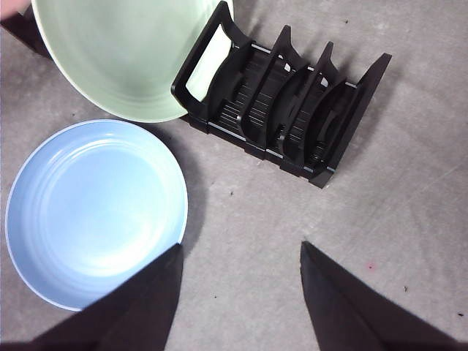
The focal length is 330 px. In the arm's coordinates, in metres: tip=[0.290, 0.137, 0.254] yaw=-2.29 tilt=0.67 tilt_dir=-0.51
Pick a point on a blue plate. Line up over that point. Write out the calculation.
Blue plate: pixel (92, 208)
Going straight down, the gripper lands at: (274, 264)
Gap right in the image ≈ -0.198 m
Gap up in the image ≈ 0.058 m
Image right, in the arm's axes = (cos(yaw), sin(yaw)) = (cos(-2.29), sin(-2.29)) = (-0.659, -0.752)
Image up, in the arm's axes = (-sin(yaw), cos(yaw)) = (0.752, -0.659)
Move = gap right × image right + gap up × image up = -0.198 × (-0.659, -0.752) + 0.058 × (0.752, -0.659) = (0.174, 0.111) m
Goal = tip + move = (0.290, 0.137) + (0.174, 0.111) = (0.464, 0.248) m
Distance to move = √(0.174² + 0.111²) = 0.206 m
Lined up before moving (within 0.02 m)? 0.206 ≥ 0.02, so no
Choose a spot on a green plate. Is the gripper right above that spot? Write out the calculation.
Green plate: pixel (117, 52)
Going straight down, the gripper lands at: (274, 264)
Gap right in the image ≈ -0.140 m
Gap up in the image ≈ 0.194 m
Image right, in the arm's axes = (cos(yaw), sin(yaw)) = (cos(-2.29), sin(-2.29)) = (-0.659, -0.752)
Image up, in the arm's axes = (-sin(yaw), cos(yaw)) = (0.752, -0.659)
Move = gap right × image right + gap up × image up = -0.140 × (-0.659, -0.752) + 0.194 × (0.752, -0.659) = (0.238, -0.023) m
Goal = tip + move = (0.290, 0.137) + (0.238, -0.023) = (0.528, 0.114) m
Distance to move = √(0.238² + (-0.023)²) = 0.239 m
Lined up (within 0.02 m)? 0.239 ≥ 0.02, so no
